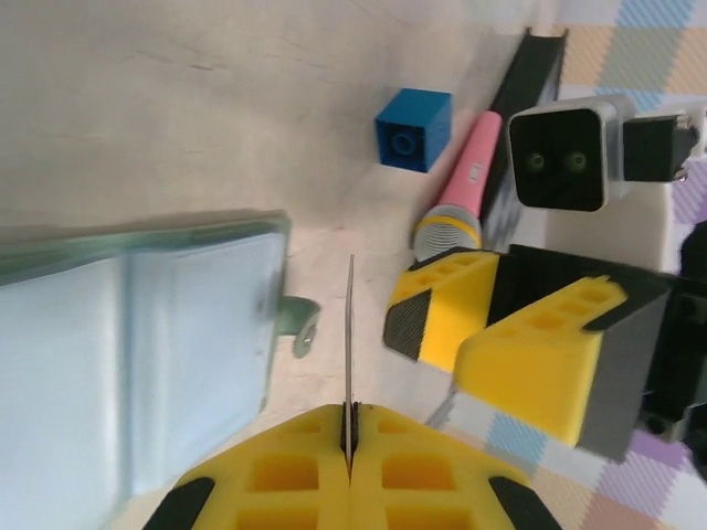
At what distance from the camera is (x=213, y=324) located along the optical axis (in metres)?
0.168

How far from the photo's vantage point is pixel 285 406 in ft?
0.834

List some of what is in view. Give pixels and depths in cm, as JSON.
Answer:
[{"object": "card holder", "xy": [144, 353], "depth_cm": 14.3}]

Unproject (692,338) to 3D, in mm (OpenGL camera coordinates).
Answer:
(123, -26, -153)

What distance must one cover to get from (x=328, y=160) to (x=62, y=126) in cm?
12.8

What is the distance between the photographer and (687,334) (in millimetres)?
154

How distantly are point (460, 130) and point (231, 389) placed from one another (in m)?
0.305

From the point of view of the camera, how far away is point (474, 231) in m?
0.334

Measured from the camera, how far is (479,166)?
0.377m

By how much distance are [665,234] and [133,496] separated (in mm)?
220

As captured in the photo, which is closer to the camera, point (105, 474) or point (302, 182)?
point (105, 474)

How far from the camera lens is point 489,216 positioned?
1.319ft

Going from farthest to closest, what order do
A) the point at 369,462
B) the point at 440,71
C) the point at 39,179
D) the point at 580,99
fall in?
the point at 440,71, the point at 580,99, the point at 39,179, the point at 369,462

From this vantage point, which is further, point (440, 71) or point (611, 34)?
point (611, 34)

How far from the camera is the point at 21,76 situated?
10.0cm

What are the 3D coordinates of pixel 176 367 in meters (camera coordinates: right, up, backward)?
(-0.062, -0.036, -0.156)

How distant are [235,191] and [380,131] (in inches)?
4.56

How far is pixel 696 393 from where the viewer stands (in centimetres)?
14.7
